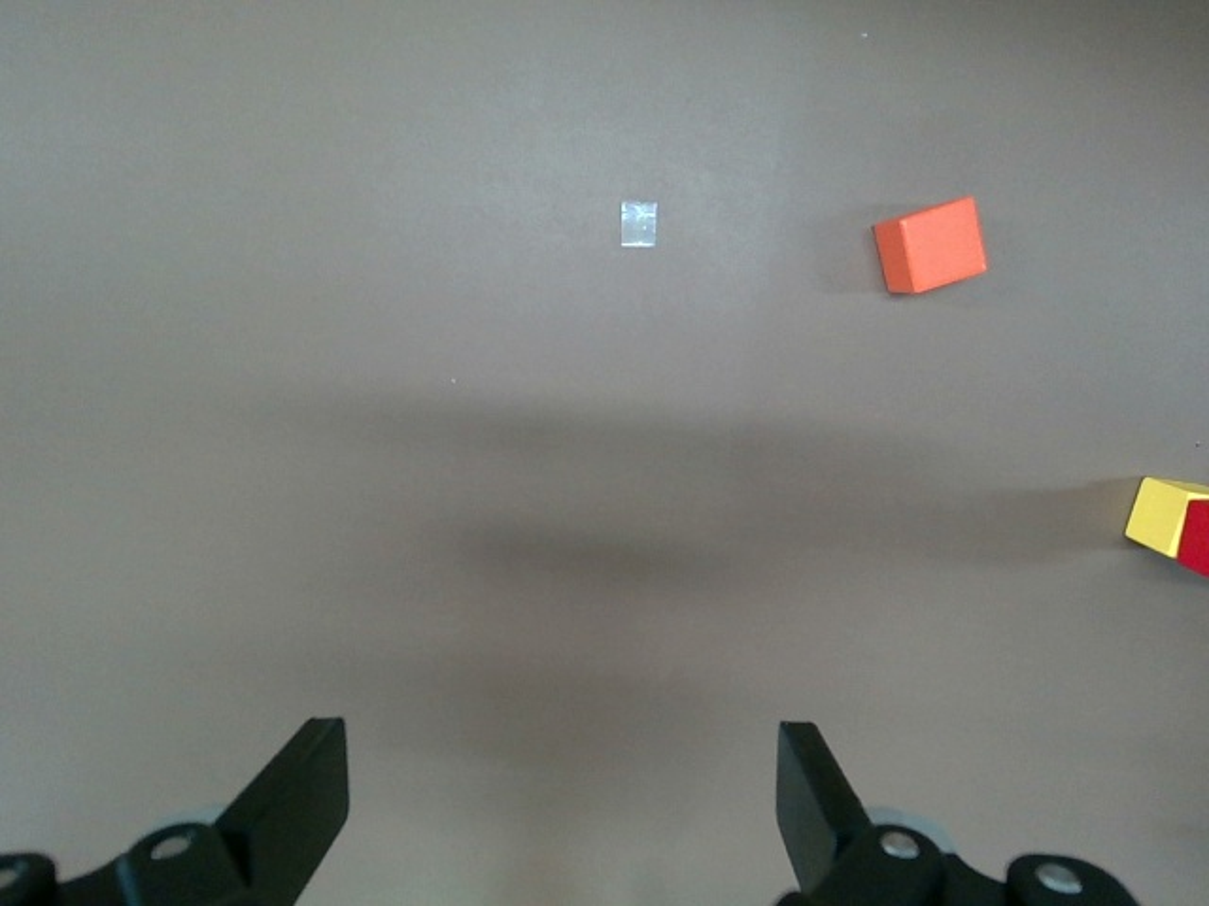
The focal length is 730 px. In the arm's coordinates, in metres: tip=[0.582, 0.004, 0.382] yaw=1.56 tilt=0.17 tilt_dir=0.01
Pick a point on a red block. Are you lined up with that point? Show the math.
Red block: at (930, 246)
Spot straight below the gripper: (593, 410)
Gap right in the picture ≈ 0.223 m
Gap up in the picture ≈ 0.112 m
Picture right, in the arm's axes = (cos(yaw), sin(yaw)) = (cos(1.56), sin(1.56)) = (0.011, 1.000)
Picture up, in the arm's axes = (-sin(yaw), cos(yaw)) = (-1.000, 0.011)
Move = gap right · picture right + gap up · picture up = 0.223 · (0.011, 1.000) + 0.112 · (-1.000, 0.011) = (-0.110, 0.224) m
Target = tip + move = (0.582, 0.004) + (-0.110, 0.224) = (0.472, 0.228) m
Length of the move = √((-0.110)² + 0.224²) = 0.250 m
Lined up (within 0.02 m)? 0.250 ≥ 0.02, so no
